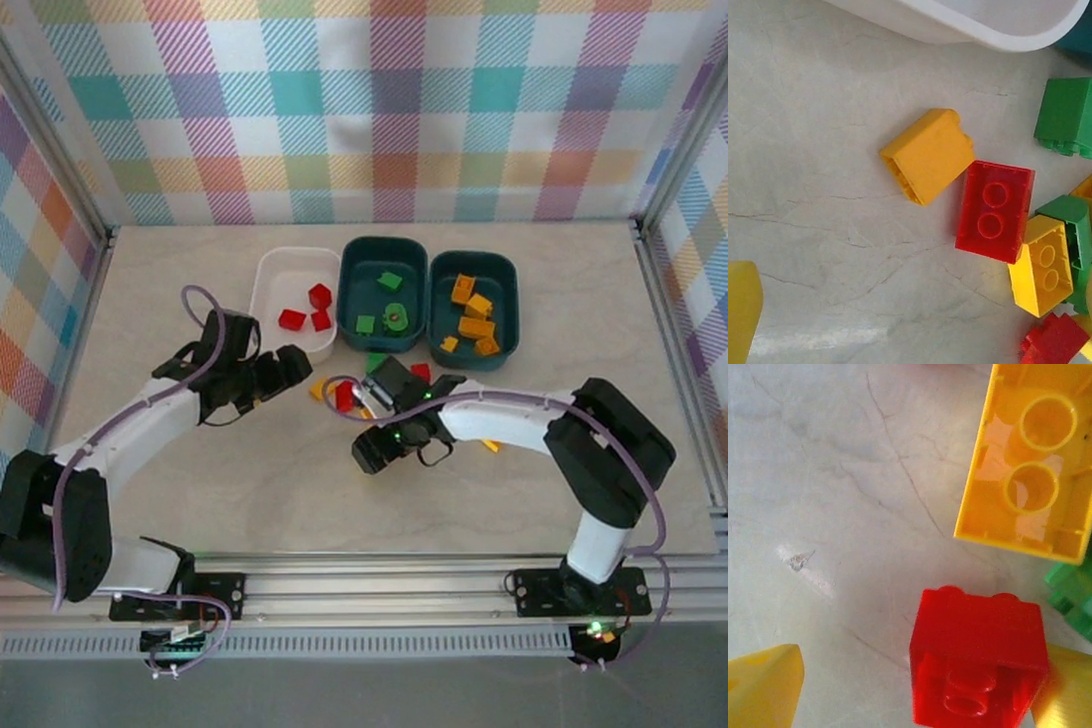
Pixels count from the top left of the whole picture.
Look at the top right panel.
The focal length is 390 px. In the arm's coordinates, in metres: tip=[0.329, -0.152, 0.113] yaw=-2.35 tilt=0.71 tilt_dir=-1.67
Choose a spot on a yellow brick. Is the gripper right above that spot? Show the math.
Yellow brick: at (927, 154)
Going straight down, the gripper lands at: (804, 209)
Error right in the image ≈ 0.054 m
Error up in the image ≈ 0.022 m
Image right, in the arm's axes = (cos(yaw), sin(yaw)) = (cos(-2.35), sin(-2.35)) = (-0.703, -0.711)
Image up, in the arm's axes = (-sin(yaw), cos(yaw)) = (0.711, -0.703)
Move = error right × image right + error up × image up = 0.054 × (-0.703, -0.711) + 0.022 × (0.711, -0.703) = (-0.022, -0.054) m
Goal = tip + move = (0.329, -0.152) + (-0.022, -0.054) = (0.307, -0.206) m
Length of the move = √((-0.022)² + (-0.054)²) = 0.058 m
Lined up (within 0.02 m)? 0.058 ≥ 0.02, so no
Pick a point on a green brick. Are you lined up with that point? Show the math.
Green brick: at (1077, 115)
Going straight down, the gripper lands at: (804, 209)
Error right in the image ≈ 0.145 m
Error up in the image ≈ 0.040 m
Image right, in the arm's axes = (cos(yaw), sin(yaw)) = (cos(-2.35), sin(-2.35)) = (-0.703, -0.711)
Image up, in the arm's axes = (-sin(yaw), cos(yaw)) = (0.711, -0.703)
Move = error right × image right + error up × image up = 0.145 × (-0.703, -0.711) + 0.040 × (0.711, -0.703) = (-0.073, -0.131) m
Goal = tip + move = (0.329, -0.152) + (-0.073, -0.131) = (0.256, -0.283) m
Length of the move = √((-0.073)² + (-0.131)²) = 0.150 m
Lined up (within 0.02 m)? 0.150 ≥ 0.02, so no
